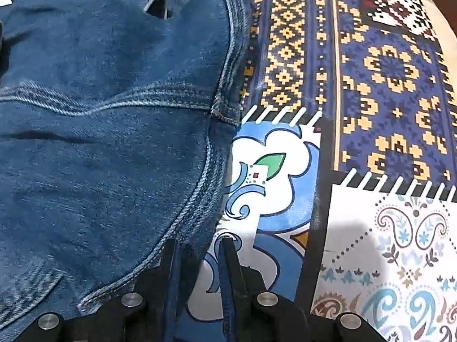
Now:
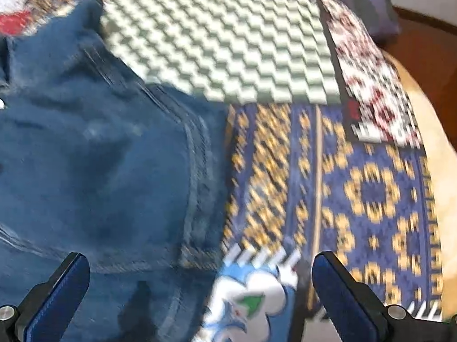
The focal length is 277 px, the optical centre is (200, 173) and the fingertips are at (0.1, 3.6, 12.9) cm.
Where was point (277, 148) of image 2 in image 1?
[293, 20]
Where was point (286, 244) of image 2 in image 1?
[307, 103]
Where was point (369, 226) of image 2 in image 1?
[390, 95]
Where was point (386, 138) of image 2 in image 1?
[402, 26]
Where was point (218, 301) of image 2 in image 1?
[235, 162]
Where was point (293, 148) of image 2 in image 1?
[310, 22]
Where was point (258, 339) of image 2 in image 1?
[279, 204]
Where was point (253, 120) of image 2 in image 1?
out of view
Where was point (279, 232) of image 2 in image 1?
[299, 92]
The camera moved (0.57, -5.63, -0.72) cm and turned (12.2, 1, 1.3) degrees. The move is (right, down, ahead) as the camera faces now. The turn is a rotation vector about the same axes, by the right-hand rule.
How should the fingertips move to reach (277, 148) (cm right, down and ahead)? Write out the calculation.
Same point in image 1: (293, 20)
Lens distortion: too large to triangulate
Depth by eye ≈ 20.2 cm
Right of the camera ≈ 5.8 cm
Down from the camera ≈ -1.9 cm
Offset = (right, down, depth) - fingertips = (5.8, -1.9, 20.2) - (0.1, 3.6, 12.9) = (5.7, -5.5, 7.3) cm
Would closing now pinch that exact spot? no
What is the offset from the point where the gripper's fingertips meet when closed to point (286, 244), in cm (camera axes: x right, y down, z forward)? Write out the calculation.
Same point in image 1: (307, 103)
Lens distortion: too large to triangulate
Depth by eye ≈ 17.1 cm
Right of the camera ≈ 5.7 cm
Down from the camera ≈ 4.6 cm
Offset = (right, down, depth) - fingertips = (5.7, 4.6, 17.1) - (0.1, 3.6, 12.9) = (5.6, 1.0, 4.2) cm
Would closing now pinch that exact spot? no
